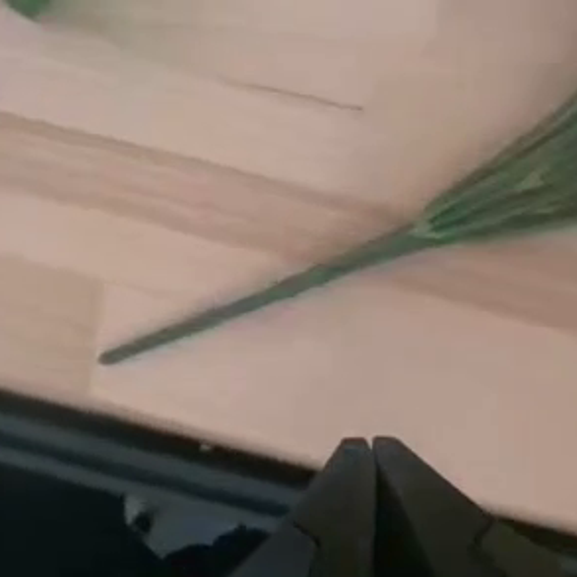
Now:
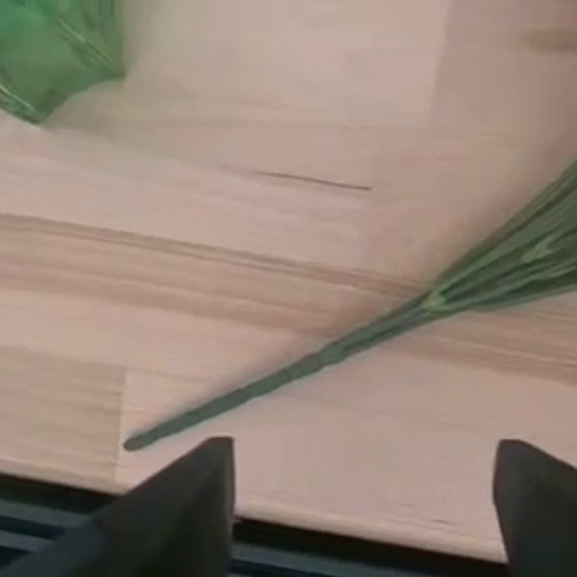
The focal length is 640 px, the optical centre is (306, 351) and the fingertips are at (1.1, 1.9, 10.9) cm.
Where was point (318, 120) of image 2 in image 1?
[315, 34]
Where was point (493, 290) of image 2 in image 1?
[482, 221]
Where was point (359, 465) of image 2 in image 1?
[334, 397]
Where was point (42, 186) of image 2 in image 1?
[31, 83]
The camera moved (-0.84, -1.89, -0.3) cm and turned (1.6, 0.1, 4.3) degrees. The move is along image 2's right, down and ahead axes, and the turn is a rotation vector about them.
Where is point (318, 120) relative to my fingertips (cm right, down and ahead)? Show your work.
Same point in image 1: (315, 34)
Lens distortion: small
Without the rotation = (315, 34) rotated by (-1.6, -0.1, -4.3) degrees = (291, 56)
Shift in y = 56 - 120 = -64 px
Pixels from centre = 56 - 351 = -295 px
Depth = (focal length * move down - pixels from centre * move ahead) / shift = (640 * (-1.89) - (-295) * (-0.3)) / (-64) = (-1209.6 - 88.5) / (-64) = -1298.1 / (-64) = 20.3 cm
Right of the camera = (x - centre x) * depth / focal length = (318 - 306) * 20.3 / 640 = 0.4 cm
Down from the camera = (y - centre y) * depth / focal length = (120 - 351) * 20.3 / 640 = -7.3 cm
From the fingertips = (right, down, depth) - fingertips = (0.4, -7.3, 20.3) - (1.1, 1.9, 10.9) = (-0.7, -9.2, 9.4) cm
If I closed now, would that point be between the fingertips? no
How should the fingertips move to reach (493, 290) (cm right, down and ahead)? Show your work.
Same point in image 1: (482, 221)
Lens distortion: small
Without the rotation = (482, 221) rotated by (-1.6, -0.1, -4.3) degrees = (470, 227)
Shift in y = 227 - 290 = -63 px
Pixels from centre = 227 - 351 = -124 px
Depth = (focal length * move down - pixels from centre * move ahead) / shift = (640 * (-1.89) - (-124) * (-0.3)) / (-63) = (-1209.6 - 37.2) / (-63) = -1246.8 / (-63) = 19.8 cm
Right of the camera = (x - centre x) * depth / focal length = (493 - 306) * 19.8 / 640 = 5.8 cm
Down from the camera = (y - centre y) * depth / focal length = (290 - 351) * 19.8 / 640 = -1.9 cm
From the fingertips = (right, down, depth) - fingertips = (5.8, -1.9, 19.8) - (1.1, 1.9, 10.9) = (4.7, -3.8, 8.9) cm
If I closed now, would that point be between the fingertips? no
